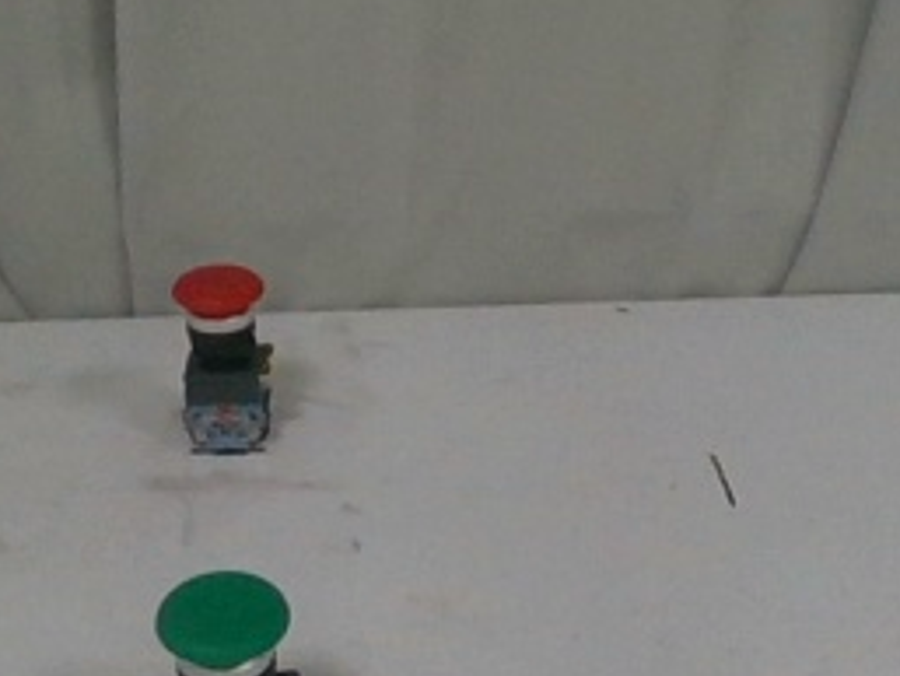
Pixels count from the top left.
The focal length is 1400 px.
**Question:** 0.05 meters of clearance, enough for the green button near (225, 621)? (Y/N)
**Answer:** Y.

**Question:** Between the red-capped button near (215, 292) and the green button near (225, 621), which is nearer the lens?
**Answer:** The green button, by the look of it.

